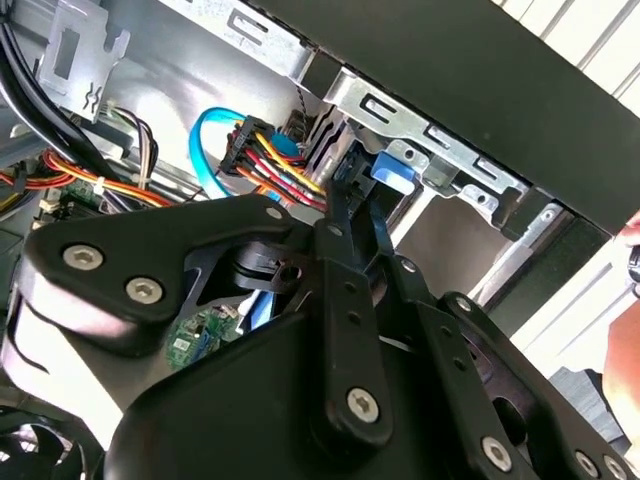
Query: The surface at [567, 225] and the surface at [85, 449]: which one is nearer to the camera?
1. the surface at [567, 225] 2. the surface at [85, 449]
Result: 1. the surface at [567, 225]
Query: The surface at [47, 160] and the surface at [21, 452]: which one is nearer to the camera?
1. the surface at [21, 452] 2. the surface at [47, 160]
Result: 2. the surface at [47, 160]
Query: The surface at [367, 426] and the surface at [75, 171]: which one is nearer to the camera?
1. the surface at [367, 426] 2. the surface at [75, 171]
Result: 1. the surface at [367, 426]
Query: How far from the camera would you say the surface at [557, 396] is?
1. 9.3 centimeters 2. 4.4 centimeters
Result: 1. 9.3 centimeters
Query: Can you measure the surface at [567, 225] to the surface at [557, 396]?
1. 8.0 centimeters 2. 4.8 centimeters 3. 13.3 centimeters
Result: 1. 8.0 centimeters
